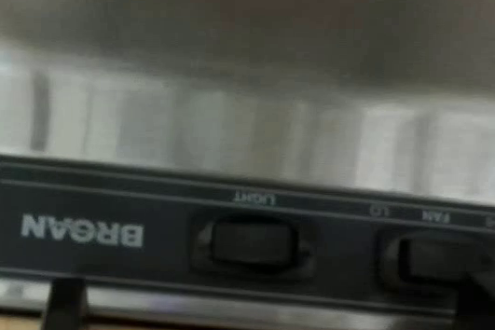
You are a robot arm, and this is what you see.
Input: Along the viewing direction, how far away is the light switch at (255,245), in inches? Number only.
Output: 6.5
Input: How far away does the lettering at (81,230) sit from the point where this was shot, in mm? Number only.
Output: 165
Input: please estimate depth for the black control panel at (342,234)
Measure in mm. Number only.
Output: 170
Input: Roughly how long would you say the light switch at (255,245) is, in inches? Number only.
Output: 0.8
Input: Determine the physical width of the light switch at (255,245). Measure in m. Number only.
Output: 0.013
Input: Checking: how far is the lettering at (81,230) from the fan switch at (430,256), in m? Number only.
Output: 0.085
